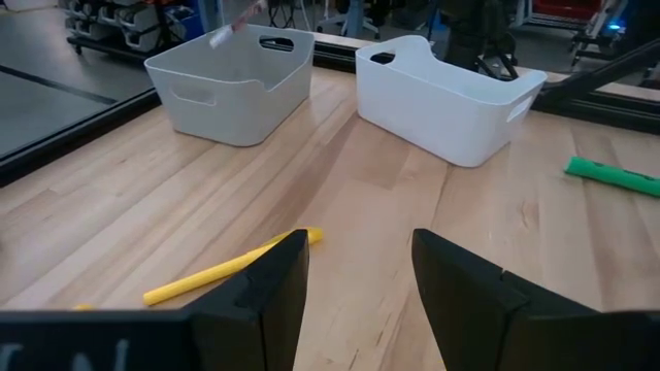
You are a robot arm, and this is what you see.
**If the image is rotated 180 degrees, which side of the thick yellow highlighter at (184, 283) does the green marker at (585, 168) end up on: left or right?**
left

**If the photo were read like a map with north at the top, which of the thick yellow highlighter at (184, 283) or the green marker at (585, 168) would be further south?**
the thick yellow highlighter

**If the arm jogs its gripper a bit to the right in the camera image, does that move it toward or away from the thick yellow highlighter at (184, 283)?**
away from

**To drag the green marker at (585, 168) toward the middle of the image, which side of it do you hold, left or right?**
left

